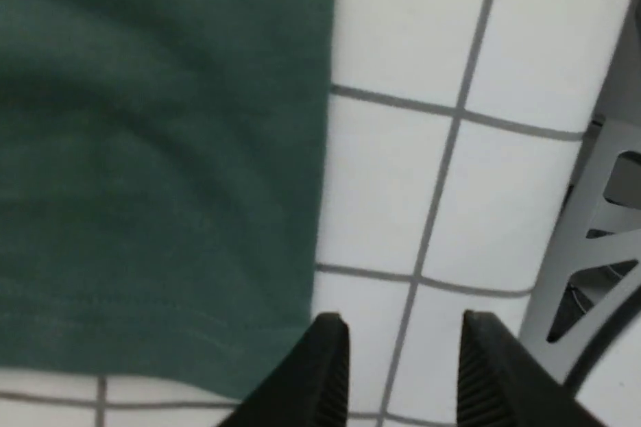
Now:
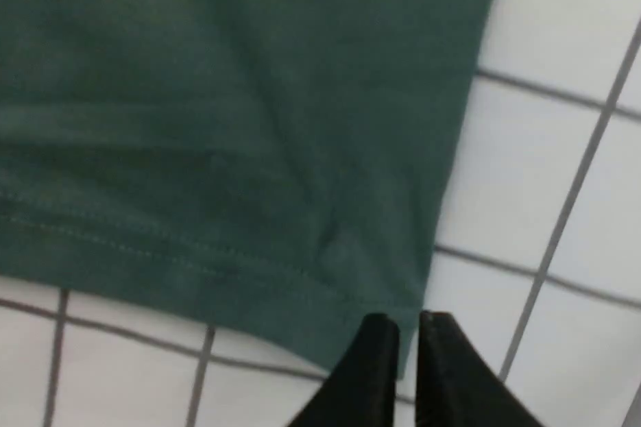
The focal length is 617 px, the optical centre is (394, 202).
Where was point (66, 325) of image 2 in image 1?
out of view
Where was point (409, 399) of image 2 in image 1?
hidden
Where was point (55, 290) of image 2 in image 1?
out of view
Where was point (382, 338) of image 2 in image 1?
on the gripper
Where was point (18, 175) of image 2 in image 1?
out of view
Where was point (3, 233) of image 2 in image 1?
out of view
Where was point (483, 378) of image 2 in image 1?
on the gripper
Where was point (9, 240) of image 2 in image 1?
out of view
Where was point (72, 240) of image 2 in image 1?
out of view
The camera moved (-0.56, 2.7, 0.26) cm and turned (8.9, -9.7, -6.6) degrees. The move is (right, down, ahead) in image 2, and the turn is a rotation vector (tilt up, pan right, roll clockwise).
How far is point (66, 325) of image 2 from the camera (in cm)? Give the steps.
Match in image 1: out of view, so can't triangulate
Estimated depth ~ 16.6 cm
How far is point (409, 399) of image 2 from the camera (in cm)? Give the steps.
Match in image 1: hidden, so can't triangulate
Estimated depth ~ 17.4 cm
